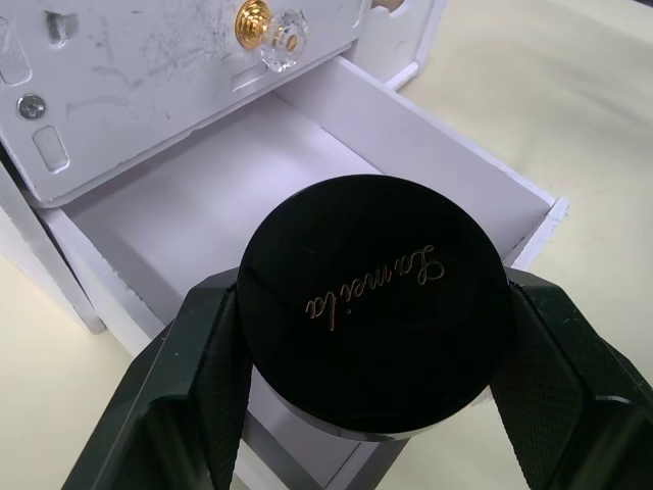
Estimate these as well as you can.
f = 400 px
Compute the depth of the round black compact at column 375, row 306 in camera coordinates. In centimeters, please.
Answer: 7.4 centimetres
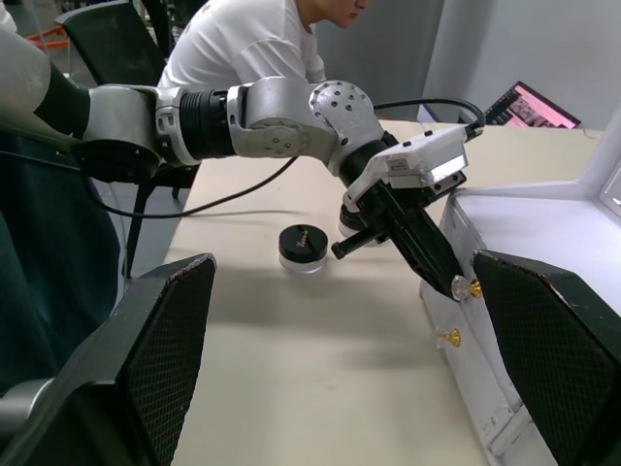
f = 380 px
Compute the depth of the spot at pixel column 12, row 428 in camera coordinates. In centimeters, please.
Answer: 32.1 centimetres
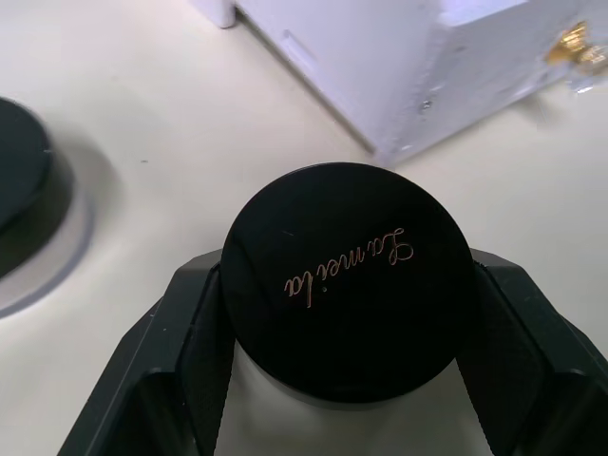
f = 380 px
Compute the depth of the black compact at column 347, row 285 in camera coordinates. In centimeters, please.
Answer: 7.4 centimetres
